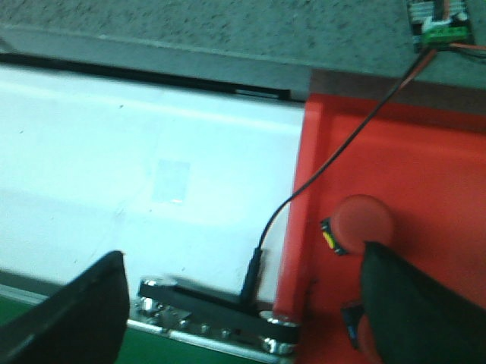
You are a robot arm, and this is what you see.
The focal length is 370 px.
Query: To center the small circuit board located at (440, 21) on the gripper's axis, what sideways and vertical motion is required?
Result: Right: 0.114 metres and up: 0.077 metres
Query: Could you work out the full three-part move from my fingertips to the bracket located at (213, 307)?
Result: Left: 0.020 metres, down: 0.099 metres and forward: 0.102 metres
Query: I'm aiming for the red tray located at (402, 167): left or right from here?
Result: Right
Query: How much farther forward along the approach axis is the red tray located at (402, 167) than the fingertips?
Result: Approx. 0.188 metres
Query: How far forward along the gripper's pointing direction does the small circuit board located at (440, 21) sit relative to the gripper's fingertips?
Result: Approx. 0.134 metres
